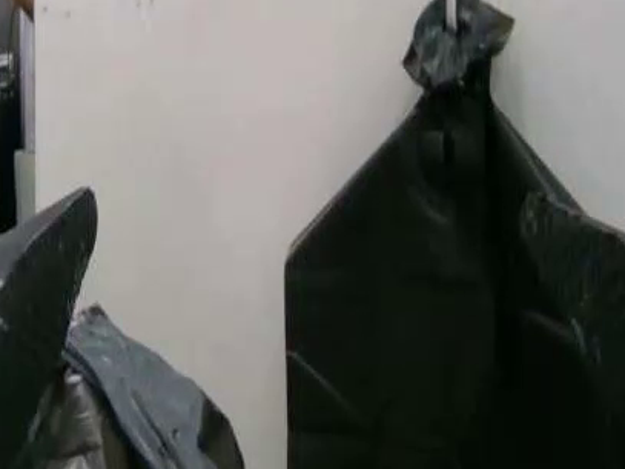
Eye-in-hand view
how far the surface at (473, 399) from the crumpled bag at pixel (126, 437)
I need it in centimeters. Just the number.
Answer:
32.5
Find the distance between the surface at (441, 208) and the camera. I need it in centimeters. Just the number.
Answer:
44.5
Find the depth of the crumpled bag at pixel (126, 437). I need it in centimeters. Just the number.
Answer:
19.4
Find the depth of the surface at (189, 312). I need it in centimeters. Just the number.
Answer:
65.5
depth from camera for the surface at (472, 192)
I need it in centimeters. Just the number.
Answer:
42.9
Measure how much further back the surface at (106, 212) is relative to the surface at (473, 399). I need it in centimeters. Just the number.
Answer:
30.8
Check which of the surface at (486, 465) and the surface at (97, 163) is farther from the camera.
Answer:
surface at (97, 163)
